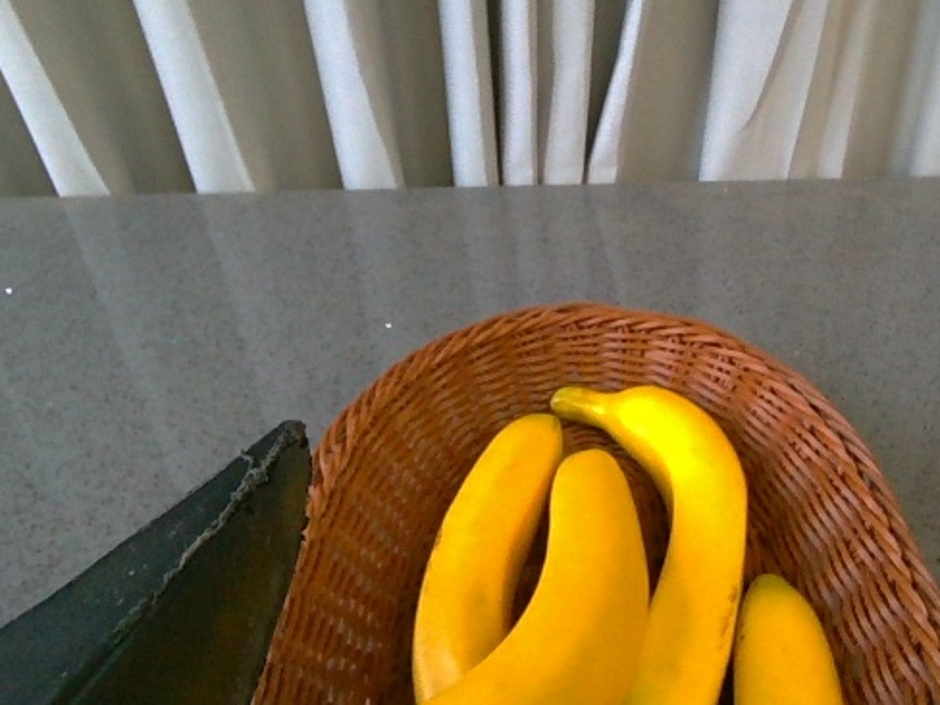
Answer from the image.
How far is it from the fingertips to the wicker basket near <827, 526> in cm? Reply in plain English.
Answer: From the fingertips, the distance to the wicker basket comes to 24.5 centimeters.
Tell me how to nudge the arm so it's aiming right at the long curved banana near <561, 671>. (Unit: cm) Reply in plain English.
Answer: To face the long curved banana near <561, 671> head-on, the hand should translate 0.9 centimeters left and 14.7 centimeters down.
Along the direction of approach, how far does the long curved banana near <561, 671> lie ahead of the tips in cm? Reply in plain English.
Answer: The approach-axis offset between the TCP and the long curved banana near <561, 671> is 6.2 centimeters.
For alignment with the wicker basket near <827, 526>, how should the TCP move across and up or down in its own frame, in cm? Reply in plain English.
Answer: In gripper coordinates, pointing the fingers straight at the wicker basket near <827, 526> calls for a shift of 9.8 centimeters right and 17.4 centimeters down.
